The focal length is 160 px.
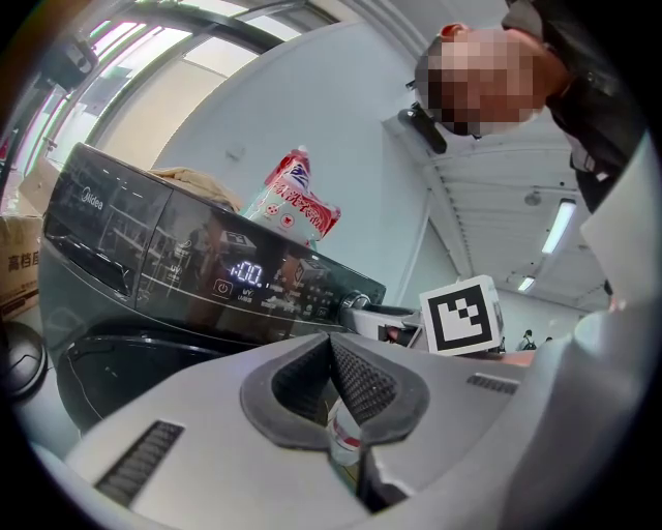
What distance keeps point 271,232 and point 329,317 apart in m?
0.15

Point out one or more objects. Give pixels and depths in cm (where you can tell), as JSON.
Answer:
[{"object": "dial", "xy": [358, 301], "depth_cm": 24.9}, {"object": "panel", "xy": [154, 249]}]

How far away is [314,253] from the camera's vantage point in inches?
7.99

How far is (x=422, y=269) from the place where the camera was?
7.793 feet

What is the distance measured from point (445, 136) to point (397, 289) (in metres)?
1.87

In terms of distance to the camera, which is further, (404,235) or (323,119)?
(404,235)

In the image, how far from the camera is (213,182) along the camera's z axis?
0.903 ft

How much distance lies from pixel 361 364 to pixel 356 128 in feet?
5.09

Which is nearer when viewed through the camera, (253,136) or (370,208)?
(253,136)

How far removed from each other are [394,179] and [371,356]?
174.4cm

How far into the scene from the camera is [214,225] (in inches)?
5.23

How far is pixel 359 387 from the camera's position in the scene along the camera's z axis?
0.237 ft

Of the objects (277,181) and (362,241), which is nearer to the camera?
(277,181)

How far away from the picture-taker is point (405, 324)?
148 millimetres

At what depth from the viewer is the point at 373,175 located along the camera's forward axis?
4.123ft

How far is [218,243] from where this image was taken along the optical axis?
137 mm

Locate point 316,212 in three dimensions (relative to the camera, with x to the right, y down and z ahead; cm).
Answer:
(-2.6, -9.6, 29.9)

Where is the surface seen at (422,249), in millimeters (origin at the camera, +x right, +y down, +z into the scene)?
(1486, -182, 2272)
